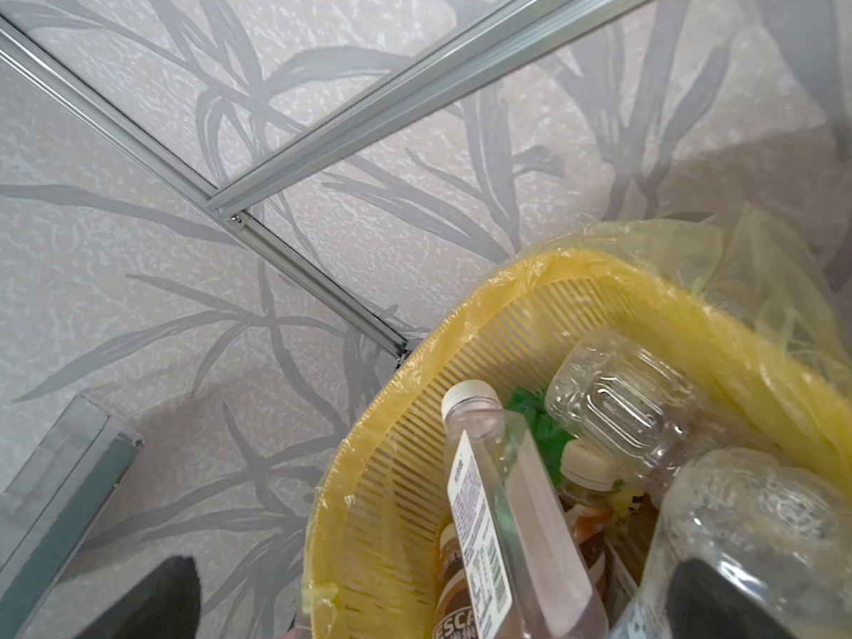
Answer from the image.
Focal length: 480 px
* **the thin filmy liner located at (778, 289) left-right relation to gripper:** right
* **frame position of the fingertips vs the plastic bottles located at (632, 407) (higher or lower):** lower
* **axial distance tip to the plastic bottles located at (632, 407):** 147 millimeters
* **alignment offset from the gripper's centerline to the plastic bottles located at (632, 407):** 115 millimeters right, 76 millimeters down
